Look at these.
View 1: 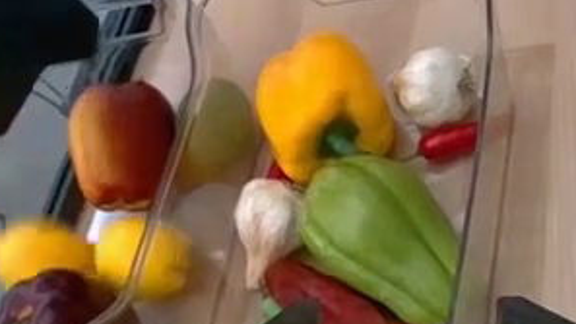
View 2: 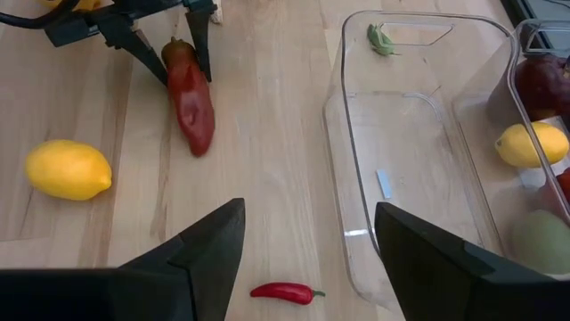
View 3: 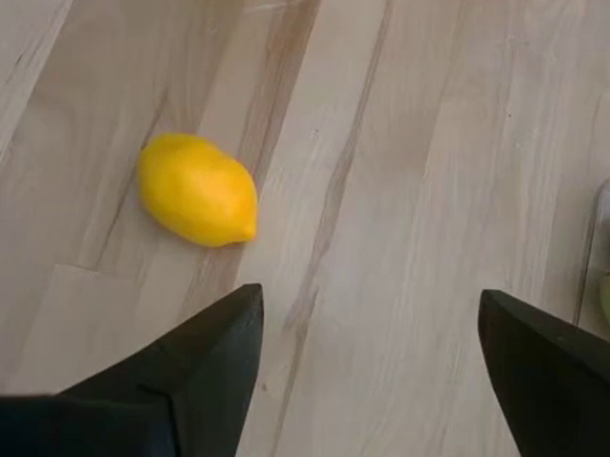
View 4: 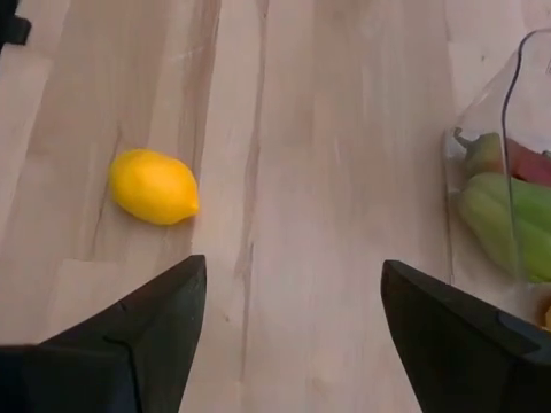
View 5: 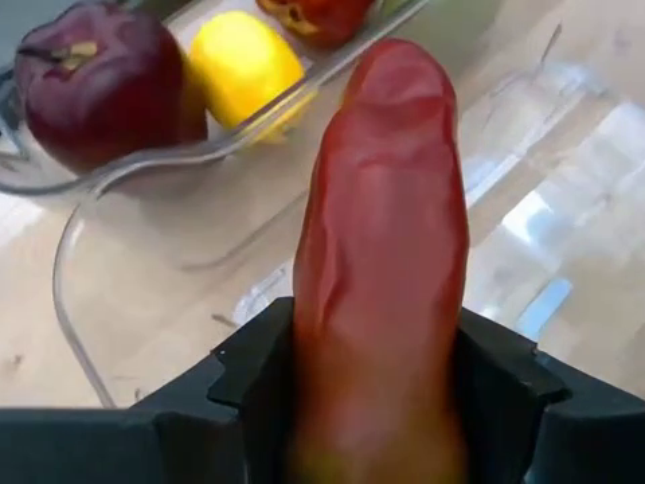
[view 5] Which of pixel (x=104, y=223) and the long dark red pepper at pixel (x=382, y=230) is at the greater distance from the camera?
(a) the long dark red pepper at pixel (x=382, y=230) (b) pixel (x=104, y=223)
(b)
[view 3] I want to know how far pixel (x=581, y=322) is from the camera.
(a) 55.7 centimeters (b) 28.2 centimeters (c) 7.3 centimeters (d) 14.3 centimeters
(b)
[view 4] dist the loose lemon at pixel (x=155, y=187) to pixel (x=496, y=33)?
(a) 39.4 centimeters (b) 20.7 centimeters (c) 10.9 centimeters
(a)
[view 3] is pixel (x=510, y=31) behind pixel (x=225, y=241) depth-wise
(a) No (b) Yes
(b)
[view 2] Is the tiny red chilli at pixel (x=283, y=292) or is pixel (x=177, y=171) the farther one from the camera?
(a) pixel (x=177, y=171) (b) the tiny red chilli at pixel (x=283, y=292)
(a)
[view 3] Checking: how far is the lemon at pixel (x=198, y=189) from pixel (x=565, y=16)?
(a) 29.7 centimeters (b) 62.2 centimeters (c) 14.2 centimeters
(a)
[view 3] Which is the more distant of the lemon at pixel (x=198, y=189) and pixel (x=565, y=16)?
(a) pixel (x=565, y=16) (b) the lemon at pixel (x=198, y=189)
(a)
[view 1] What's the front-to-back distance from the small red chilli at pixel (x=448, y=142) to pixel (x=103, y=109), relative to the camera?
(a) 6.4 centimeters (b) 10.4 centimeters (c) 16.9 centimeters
(a)
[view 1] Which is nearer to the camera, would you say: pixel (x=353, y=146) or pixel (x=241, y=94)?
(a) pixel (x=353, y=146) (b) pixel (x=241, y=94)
(a)
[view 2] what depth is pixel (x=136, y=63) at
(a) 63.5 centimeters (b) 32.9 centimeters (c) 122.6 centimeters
(b)
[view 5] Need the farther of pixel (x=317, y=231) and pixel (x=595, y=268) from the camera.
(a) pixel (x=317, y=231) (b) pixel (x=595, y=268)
(b)
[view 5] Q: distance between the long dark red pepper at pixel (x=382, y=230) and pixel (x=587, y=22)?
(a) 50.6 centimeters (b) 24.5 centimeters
(b)
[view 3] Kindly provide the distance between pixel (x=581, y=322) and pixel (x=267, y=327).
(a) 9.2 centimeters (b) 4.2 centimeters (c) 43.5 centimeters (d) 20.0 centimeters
(d)
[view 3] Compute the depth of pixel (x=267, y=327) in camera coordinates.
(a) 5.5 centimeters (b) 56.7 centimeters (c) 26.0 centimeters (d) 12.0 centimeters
(c)
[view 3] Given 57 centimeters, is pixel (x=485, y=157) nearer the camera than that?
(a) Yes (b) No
(a)
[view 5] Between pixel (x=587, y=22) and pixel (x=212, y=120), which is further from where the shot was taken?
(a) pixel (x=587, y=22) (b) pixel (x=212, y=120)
(a)
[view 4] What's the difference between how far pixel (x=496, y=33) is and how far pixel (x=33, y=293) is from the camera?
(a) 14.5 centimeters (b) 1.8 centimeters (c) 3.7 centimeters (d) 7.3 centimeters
(a)
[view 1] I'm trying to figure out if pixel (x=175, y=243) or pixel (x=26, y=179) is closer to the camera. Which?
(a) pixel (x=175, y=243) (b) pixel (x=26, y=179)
(a)
